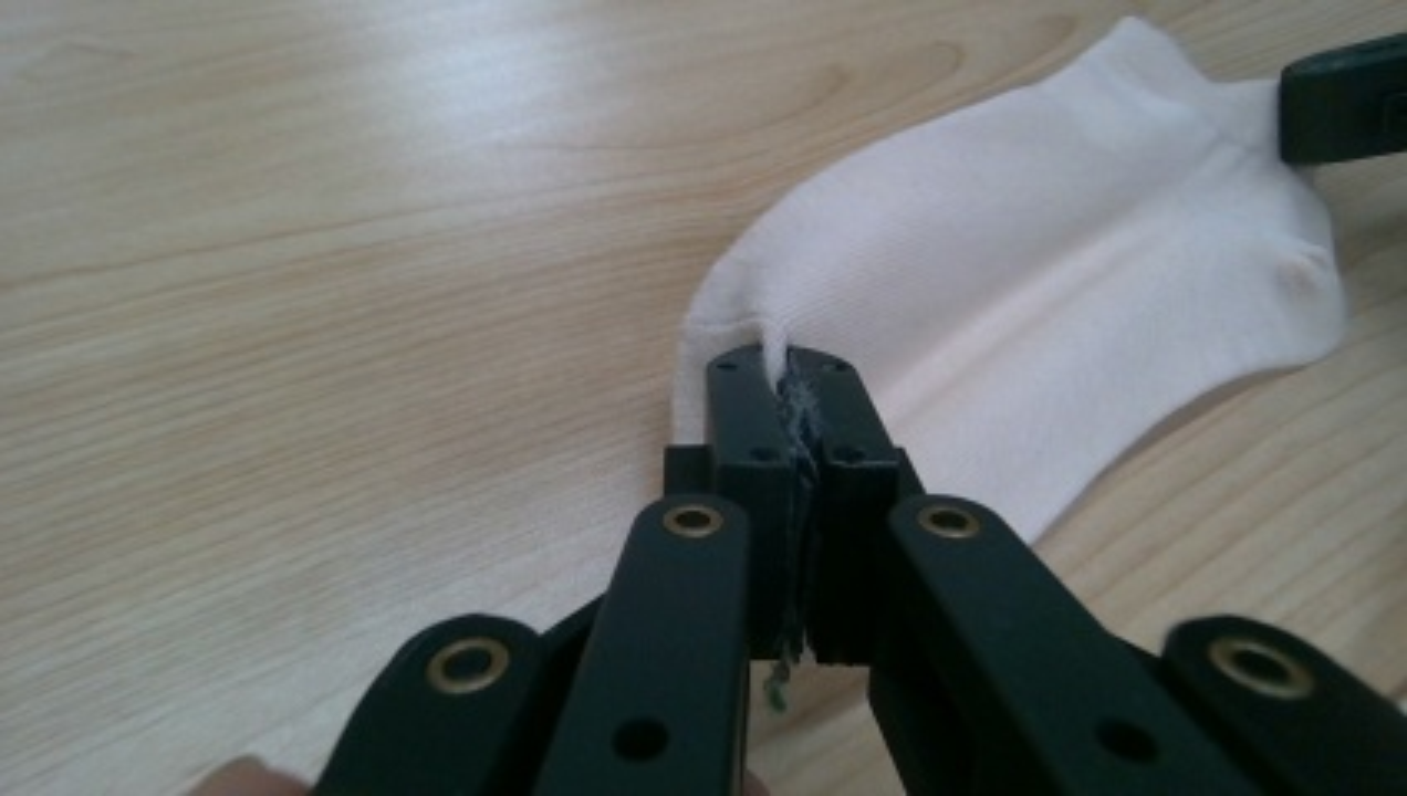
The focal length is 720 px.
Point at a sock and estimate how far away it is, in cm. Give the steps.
Location: (1056, 257)
Edge pixels: (894, 136), (1105, 466)
Size in pixels = sqrt((1105 - 894)^2 + (466 - 136)^2) = 392 px
Real size ≈ 8.0 cm
Depth = focal length * real size / size in pixels = 720 * 8.0 / 392 = 14.7 cm
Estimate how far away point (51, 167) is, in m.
0.146
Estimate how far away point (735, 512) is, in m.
0.075
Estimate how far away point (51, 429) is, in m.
0.120
